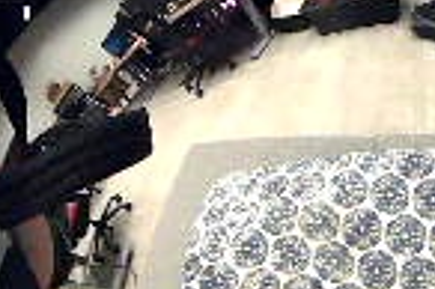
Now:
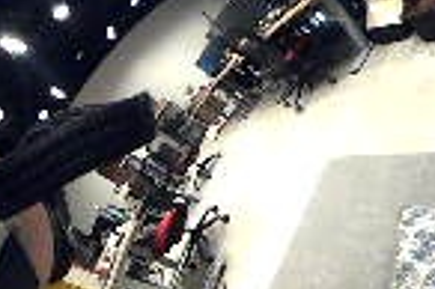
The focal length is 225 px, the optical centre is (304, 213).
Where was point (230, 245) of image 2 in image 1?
[136, 234]
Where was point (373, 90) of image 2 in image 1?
[266, 77]
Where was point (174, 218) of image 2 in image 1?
[77, 211]
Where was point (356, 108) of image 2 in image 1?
[249, 94]
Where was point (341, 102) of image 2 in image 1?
[235, 87]
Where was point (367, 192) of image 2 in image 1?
[207, 168]
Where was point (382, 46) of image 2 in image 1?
[283, 35]
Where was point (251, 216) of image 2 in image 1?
[152, 201]
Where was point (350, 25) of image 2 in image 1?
[254, 13]
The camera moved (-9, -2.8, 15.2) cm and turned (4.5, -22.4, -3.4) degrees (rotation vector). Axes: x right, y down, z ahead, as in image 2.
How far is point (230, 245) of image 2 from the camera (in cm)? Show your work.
Same point in image 1: (136, 234)
Lens distortion: too large to triangulate
Estimated depth ≈ 172.9 cm
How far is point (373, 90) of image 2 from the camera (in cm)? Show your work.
Same point in image 1: (266, 77)
Lens distortion: too large to triangulate
Estimated depth ≈ 132.2 cm
